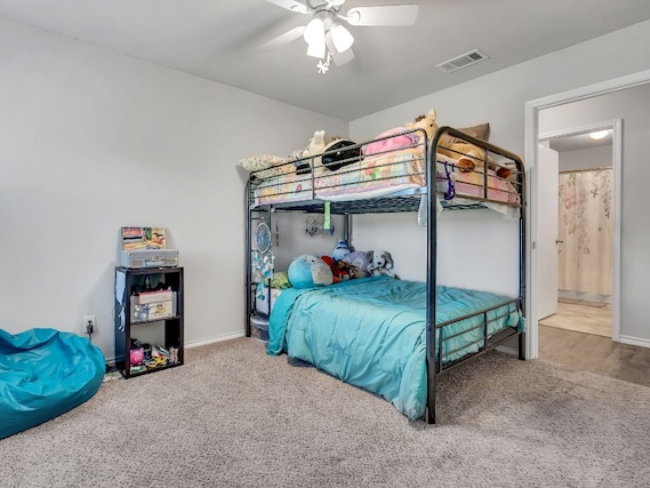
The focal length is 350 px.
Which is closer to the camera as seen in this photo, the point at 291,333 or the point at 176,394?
the point at 176,394

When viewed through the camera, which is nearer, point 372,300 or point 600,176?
point 372,300

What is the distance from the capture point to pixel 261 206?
10.6 feet

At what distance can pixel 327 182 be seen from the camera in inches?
102

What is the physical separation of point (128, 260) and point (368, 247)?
2502 millimetres

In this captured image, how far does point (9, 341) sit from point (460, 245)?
343 cm

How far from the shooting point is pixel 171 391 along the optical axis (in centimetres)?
218

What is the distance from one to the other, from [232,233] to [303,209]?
0.77 m

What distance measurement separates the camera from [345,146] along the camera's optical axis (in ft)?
8.26

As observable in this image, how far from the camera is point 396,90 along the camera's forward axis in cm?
337

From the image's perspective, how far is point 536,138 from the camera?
2854 mm

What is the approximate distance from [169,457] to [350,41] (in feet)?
7.53

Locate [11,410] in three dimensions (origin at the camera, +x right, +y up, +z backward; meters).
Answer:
(-1.50, -0.80, -1.62)

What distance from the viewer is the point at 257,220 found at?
11.4 feet

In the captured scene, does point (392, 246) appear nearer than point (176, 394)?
No

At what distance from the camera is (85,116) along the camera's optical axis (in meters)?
2.45

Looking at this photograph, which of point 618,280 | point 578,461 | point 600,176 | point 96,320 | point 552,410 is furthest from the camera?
point 600,176

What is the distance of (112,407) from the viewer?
1962 mm

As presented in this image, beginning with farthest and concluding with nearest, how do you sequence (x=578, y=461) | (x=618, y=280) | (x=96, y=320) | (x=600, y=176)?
(x=600, y=176) → (x=618, y=280) → (x=96, y=320) → (x=578, y=461)

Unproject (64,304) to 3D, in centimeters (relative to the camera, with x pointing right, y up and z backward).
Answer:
(-183, -43, -239)

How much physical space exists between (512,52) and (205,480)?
3.31 metres

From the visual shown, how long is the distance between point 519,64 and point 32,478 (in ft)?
12.9

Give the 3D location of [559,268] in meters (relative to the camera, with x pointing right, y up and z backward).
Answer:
(3.55, -0.36, -5.45)
